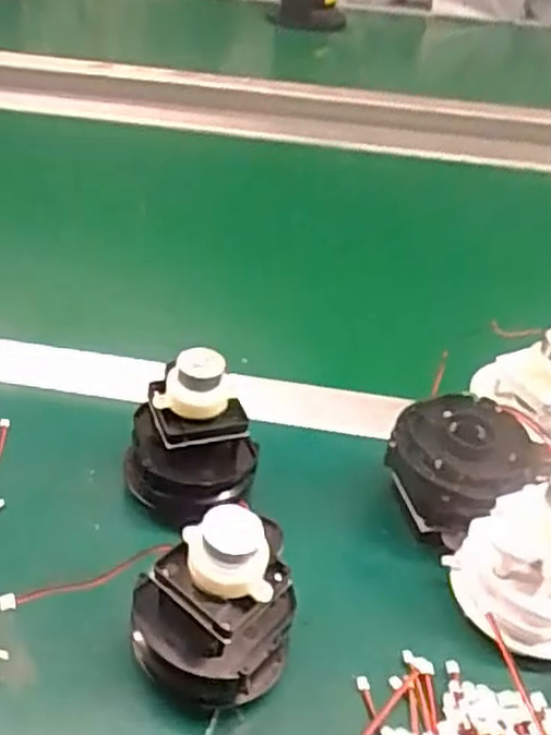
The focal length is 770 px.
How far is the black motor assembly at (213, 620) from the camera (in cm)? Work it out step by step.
Opposite edges: (219, 505), (217, 711)
Real size: about 8.7 cm
Apparent size = sqrt((219 - 217)^2 + (711 - 505)^2) = 206 px
Depth = focal length * real size / apparent size = 770 * 8.7 / 206 = 32.5 cm
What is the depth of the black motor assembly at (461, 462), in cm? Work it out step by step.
Opposite edges: (413, 528), (525, 427)
Real size: about 8.0 cm
Apparent size = sqrt((525 - 413)^2 + (528 - 427)^2) = 151 px
Depth = focal length * real size / apparent size = 770 * 8.0 / 151 = 40.8 cm
